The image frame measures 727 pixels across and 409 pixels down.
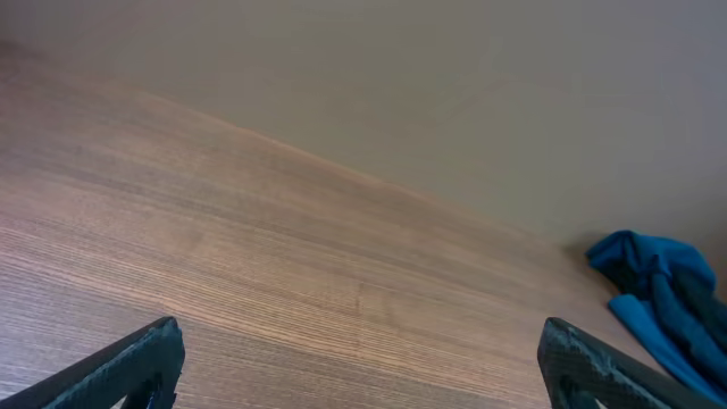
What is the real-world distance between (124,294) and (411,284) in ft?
0.911

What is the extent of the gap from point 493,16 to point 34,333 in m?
0.584

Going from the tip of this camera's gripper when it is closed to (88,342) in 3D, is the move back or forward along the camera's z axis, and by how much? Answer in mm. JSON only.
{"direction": "forward", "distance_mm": 135}

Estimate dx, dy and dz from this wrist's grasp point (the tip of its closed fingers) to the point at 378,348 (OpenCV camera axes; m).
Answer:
(0.013, 0.092, 0.229)

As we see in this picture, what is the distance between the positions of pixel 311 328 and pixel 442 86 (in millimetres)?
411

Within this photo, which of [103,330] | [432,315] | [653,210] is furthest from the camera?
[653,210]

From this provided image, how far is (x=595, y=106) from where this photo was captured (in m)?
0.578

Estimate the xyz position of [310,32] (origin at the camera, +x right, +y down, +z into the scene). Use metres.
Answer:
(-0.077, -0.244, 0.518)

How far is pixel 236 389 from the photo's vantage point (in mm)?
245

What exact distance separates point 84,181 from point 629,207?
832 millimetres

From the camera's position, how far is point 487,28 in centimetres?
51.7

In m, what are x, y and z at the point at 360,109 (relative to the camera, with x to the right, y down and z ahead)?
(-0.007, -0.150, 0.579)

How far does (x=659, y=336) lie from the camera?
524mm

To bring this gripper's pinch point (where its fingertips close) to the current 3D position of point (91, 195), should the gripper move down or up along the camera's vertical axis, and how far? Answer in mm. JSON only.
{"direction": "up", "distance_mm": 42}

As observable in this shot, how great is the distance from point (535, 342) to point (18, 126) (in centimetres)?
60.3

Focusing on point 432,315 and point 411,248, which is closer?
point 432,315

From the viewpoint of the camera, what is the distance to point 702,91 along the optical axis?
565 millimetres

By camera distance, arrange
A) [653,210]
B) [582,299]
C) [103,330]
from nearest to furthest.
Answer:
[103,330] → [582,299] → [653,210]

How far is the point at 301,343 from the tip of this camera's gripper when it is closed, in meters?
0.220

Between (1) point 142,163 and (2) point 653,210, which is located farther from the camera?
(2) point 653,210

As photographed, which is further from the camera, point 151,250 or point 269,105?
point 269,105

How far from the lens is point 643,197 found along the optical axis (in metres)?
0.670

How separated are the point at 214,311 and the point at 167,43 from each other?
429 millimetres

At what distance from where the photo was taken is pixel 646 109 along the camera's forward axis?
1.907ft

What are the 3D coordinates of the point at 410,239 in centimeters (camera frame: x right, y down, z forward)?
(6.3, 4.7, 50.9)

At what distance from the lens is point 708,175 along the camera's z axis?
0.648 metres

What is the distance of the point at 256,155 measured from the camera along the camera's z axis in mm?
529
